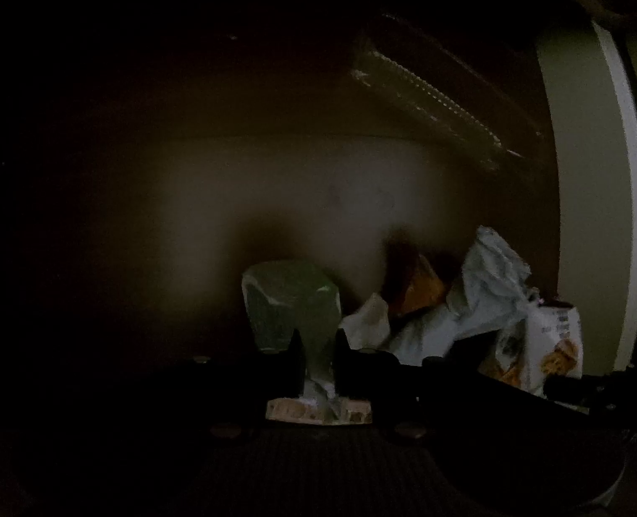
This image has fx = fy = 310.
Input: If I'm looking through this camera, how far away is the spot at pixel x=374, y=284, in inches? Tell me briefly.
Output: The spot at pixel x=374, y=284 appears at a camera distance of 8.1 in.
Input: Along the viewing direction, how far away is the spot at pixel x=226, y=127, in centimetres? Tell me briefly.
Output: Looking through the camera, the spot at pixel x=226, y=127 is about 17.5 cm away.
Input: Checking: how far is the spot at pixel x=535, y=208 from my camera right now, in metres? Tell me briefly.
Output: Measured from the camera, the spot at pixel x=535, y=208 is 0.241 m away.
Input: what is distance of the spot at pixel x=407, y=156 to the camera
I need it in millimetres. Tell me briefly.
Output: The spot at pixel x=407, y=156 has a depth from the camera of 205 mm.
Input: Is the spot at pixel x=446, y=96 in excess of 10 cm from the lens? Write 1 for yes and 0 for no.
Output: 1
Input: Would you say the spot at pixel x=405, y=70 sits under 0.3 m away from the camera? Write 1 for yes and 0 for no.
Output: 1
